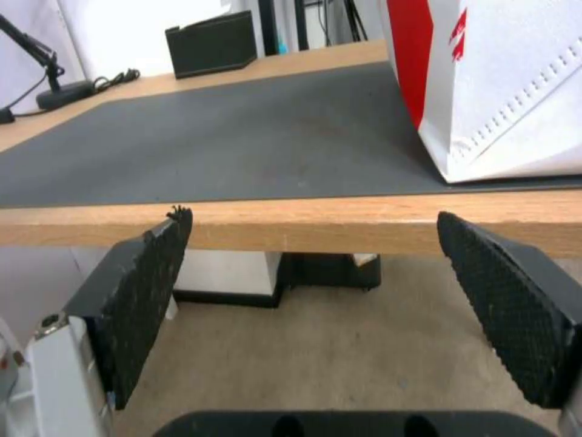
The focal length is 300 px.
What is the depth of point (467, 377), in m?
1.00
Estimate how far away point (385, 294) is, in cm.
128.1
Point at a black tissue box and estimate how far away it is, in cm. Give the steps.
Pixel: (217, 44)
Opposite edges: (171, 55), (254, 36)
Apparent span = √((254 − 171)² + (55 − 36)²) = 85 px
Real span ≈ 22.0 cm
Distance from the camera = focal length × real span / apparent span = 300 × 22.0 / 85 = 77.6 cm
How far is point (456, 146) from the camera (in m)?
0.23
